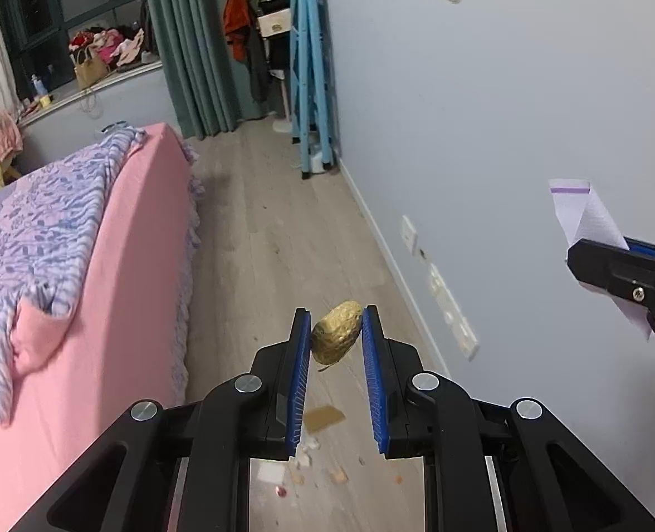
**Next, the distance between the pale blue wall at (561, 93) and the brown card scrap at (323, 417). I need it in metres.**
0.938m

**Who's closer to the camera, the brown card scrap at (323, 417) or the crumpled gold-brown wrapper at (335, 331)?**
The crumpled gold-brown wrapper

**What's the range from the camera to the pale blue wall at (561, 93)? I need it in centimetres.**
28.8cm

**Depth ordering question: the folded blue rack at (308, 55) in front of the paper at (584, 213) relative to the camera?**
Nope

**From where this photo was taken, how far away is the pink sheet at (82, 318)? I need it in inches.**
24.2in

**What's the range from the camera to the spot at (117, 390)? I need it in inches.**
24.3in

